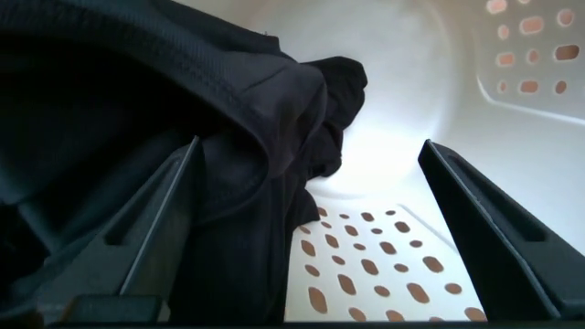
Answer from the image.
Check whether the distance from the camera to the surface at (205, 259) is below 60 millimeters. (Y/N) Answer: N.
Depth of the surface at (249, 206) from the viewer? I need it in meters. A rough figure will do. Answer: 0.13 meters.
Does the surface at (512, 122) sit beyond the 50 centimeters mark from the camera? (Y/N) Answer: N.
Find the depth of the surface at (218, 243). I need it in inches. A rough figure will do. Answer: 5 inches.
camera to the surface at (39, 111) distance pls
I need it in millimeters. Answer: 95 millimeters.
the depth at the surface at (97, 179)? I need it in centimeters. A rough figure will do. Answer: 11 centimeters.
